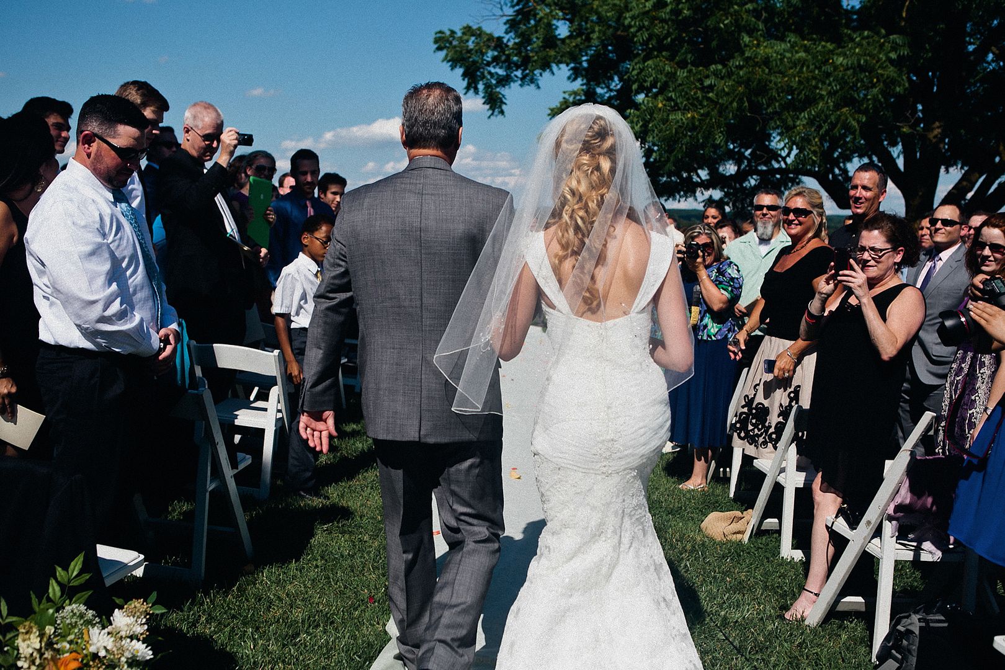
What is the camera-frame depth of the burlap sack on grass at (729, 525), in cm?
516.0
